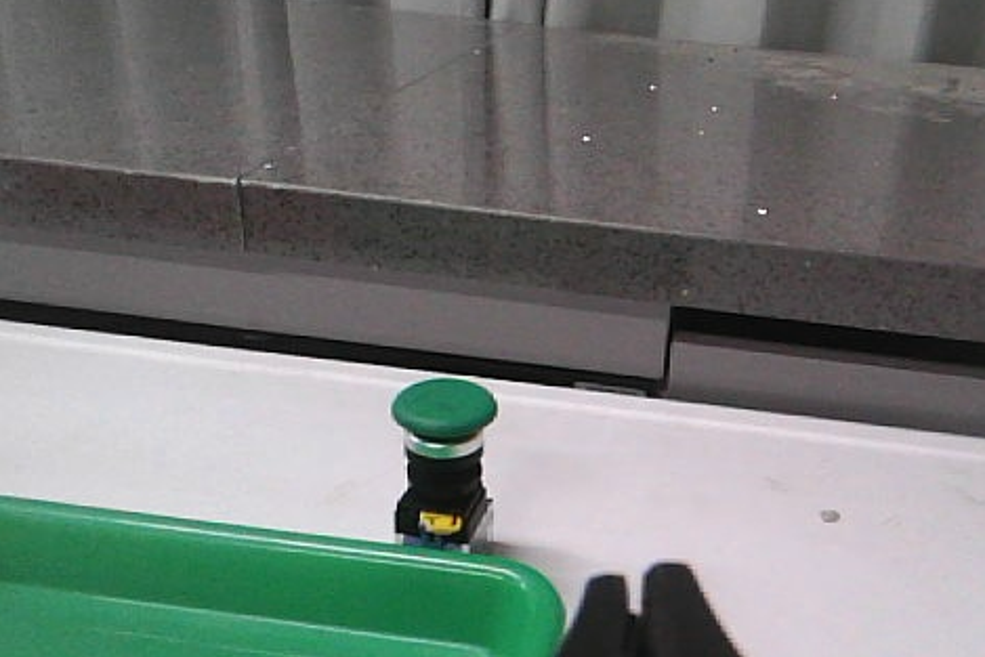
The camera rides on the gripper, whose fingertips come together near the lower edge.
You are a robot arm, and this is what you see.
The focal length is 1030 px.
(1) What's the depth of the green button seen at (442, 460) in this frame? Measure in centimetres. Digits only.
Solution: 37.7
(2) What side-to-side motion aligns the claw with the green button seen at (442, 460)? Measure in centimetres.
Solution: left 7.3
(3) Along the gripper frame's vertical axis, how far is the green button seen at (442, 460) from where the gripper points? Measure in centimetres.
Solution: down 9.4
